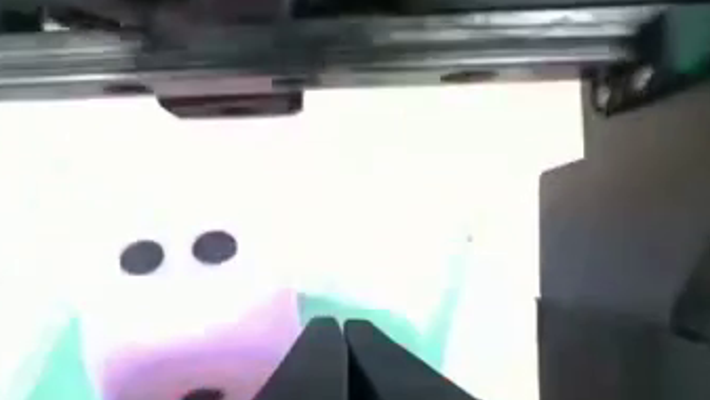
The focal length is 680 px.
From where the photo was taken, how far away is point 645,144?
73 mm

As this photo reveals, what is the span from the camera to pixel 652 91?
2.81 inches

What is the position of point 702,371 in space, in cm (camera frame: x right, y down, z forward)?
(3.1, 1.6, 6.5)

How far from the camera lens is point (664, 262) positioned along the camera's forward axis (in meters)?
0.067

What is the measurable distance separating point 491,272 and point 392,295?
49mm

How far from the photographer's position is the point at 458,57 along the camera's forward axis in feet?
0.265

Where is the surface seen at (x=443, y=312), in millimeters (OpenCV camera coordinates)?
(39, 52, 317)

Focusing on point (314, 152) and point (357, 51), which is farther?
point (314, 152)

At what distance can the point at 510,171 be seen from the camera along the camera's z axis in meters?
0.374

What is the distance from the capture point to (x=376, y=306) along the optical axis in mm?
319

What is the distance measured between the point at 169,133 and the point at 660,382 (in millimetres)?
353

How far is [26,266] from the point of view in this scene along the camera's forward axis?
1.071 ft

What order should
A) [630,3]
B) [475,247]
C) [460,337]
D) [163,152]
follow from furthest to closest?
[163,152]
[475,247]
[460,337]
[630,3]

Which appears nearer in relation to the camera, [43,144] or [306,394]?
[306,394]

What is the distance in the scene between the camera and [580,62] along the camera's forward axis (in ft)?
0.260

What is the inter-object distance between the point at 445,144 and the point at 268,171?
99mm

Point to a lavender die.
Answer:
(199, 333)

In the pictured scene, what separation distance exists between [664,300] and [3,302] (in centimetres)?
32.0
